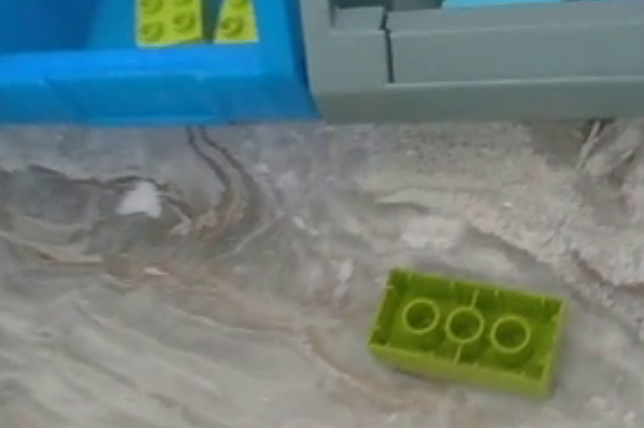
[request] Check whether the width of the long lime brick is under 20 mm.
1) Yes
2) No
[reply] 2
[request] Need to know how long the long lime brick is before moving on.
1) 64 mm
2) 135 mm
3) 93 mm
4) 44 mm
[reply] 1
